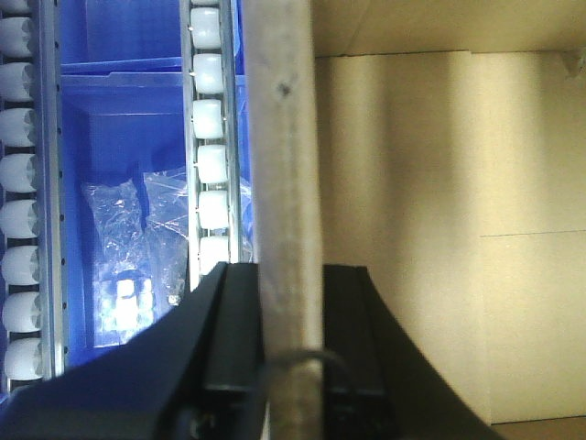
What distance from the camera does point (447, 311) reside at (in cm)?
31.2

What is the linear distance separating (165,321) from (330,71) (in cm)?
26.7

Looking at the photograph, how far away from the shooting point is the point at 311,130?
0.262ft

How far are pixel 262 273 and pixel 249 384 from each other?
0.019 meters

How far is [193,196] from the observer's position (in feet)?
1.147

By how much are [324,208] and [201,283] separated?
22.1 cm

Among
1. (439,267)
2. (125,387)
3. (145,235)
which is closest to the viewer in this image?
(125,387)

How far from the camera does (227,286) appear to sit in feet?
0.340

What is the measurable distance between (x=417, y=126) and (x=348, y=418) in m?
0.266

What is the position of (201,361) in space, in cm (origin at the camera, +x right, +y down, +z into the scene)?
(-1.4, 2.8, 7.9)

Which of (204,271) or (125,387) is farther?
(204,271)

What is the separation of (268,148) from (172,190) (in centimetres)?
77.5

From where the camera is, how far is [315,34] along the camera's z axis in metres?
0.290

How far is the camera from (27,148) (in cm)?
34.1

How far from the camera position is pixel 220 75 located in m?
0.356

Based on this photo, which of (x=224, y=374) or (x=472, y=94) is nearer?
(x=224, y=374)

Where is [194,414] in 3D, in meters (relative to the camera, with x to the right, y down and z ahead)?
(-0.014, 0.035, 0.073)

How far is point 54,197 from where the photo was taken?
344mm

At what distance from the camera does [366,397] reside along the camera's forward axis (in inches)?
2.84

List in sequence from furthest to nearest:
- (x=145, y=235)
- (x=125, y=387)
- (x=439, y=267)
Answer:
(x=145, y=235) → (x=439, y=267) → (x=125, y=387)

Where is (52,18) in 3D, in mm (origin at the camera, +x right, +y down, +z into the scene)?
(-191, -149, 377)

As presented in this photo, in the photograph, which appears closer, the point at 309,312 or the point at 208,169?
the point at 309,312

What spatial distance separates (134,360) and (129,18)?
932mm
